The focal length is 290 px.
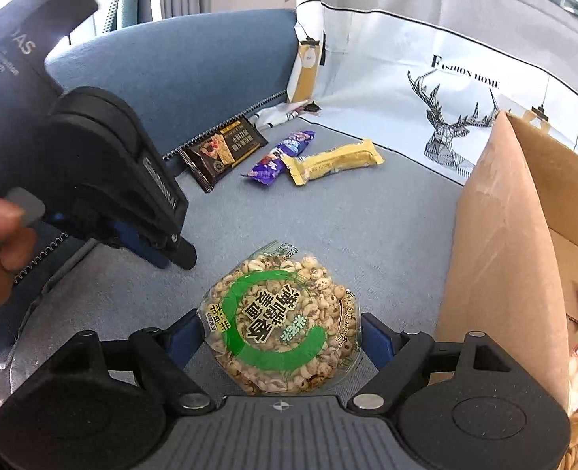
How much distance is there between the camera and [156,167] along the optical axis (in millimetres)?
108

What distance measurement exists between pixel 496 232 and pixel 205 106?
300 millimetres

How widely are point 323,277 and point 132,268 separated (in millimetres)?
165

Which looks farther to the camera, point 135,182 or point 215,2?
point 215,2

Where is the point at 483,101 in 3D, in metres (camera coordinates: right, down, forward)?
(0.316, -0.219, 0.367)

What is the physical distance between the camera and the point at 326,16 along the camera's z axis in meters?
0.429

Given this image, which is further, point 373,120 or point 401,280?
point 373,120

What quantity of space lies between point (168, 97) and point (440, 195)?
31.8 cm

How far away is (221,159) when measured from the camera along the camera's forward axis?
0.309 metres

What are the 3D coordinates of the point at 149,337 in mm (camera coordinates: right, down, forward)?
(-45, 33, 84)

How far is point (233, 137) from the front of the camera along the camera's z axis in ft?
1.077

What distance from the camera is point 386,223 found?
0.279 metres

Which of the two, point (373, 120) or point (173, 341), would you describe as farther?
point (373, 120)

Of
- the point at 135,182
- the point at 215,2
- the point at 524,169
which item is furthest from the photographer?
the point at 215,2

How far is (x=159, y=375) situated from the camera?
0.063 m

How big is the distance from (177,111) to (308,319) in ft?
0.796

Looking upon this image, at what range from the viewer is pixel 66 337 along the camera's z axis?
6.53 inches

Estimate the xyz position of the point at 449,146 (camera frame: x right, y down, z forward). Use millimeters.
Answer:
(257, -144, 409)

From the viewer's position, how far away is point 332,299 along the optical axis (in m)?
0.133

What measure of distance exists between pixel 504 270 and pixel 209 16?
1.372ft

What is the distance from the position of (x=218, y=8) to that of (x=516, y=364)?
103.2 cm

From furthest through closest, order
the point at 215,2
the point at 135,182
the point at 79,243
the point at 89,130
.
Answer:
1. the point at 215,2
2. the point at 79,243
3. the point at 135,182
4. the point at 89,130

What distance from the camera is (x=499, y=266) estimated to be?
131 millimetres
